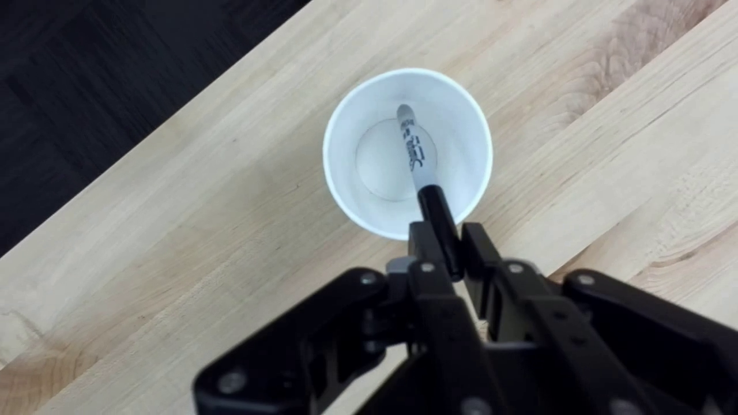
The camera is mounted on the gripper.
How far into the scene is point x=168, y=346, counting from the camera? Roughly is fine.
About 34cm.
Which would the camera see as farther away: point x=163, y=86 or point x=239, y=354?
My answer is point x=163, y=86.
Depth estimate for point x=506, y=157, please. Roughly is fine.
33cm, roughly.
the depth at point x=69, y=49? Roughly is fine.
Its depth is about 116cm.
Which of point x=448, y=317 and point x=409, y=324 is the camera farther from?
It would be point x=409, y=324.
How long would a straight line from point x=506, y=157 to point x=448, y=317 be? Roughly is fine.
About 26cm apart.
